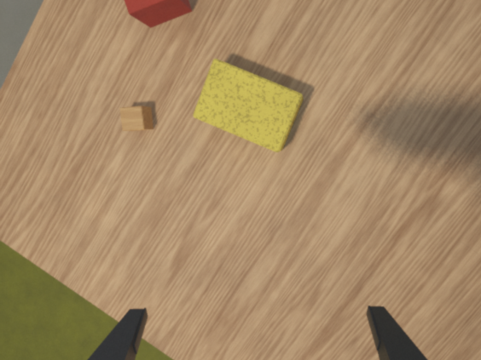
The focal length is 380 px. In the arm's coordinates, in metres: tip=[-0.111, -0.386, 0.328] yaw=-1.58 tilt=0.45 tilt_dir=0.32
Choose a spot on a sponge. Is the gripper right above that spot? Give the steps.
Sponge: pixel (248, 105)
Where the gripper would land: (298, 190)
Offset right in the image: about -0.052 m
Offset up in the image: about 0.095 m
Image right, in the arm's axes = (cos(yaw), sin(yaw)) = (cos(-1.58), sin(-1.58)) = (-0.009, -1.000)
Image up, in the arm's axes = (-sin(yaw), cos(yaw)) = (1.000, -0.009)
Move = offset right * image right + offset up * image up = -0.052 * (-0.009, -1.000) + 0.095 * (1.000, -0.009) = (0.095, 0.051) m
Target = tip + move = (-0.111, -0.386) + (0.095, 0.051) = (-0.016, -0.335) m
Length of the move = sqrt(0.095^2 + 0.051^2) = 0.108 m
Lined up (within 0.02 m)? 0.108 >= 0.02, so no
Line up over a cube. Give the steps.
Cube: pixel (136, 118)
Where the gripper would land: (298, 190)
Offset right in the image: about -0.182 m
Offset up in the image: about 0.080 m
Image right, in the arm's axes = (cos(yaw), sin(yaw)) = (cos(-1.58), sin(-1.58)) = (-0.009, -1.000)
Image up, in the arm's axes = (-sin(yaw), cos(yaw)) = (1.000, -0.009)
Move = offset right * image right + offset up * image up = -0.182 * (-0.009, -1.000) + 0.080 * (1.000, -0.009) = (0.082, 0.181) m
Target = tip + move = (-0.111, -0.386) + (0.082, 0.181) = (-0.029, -0.205) m
Length of the move = sqrt(0.082^2 + 0.181^2) = 0.199 m
Lined up before moving (within 0.02 m)? 0.199 >= 0.02, so no
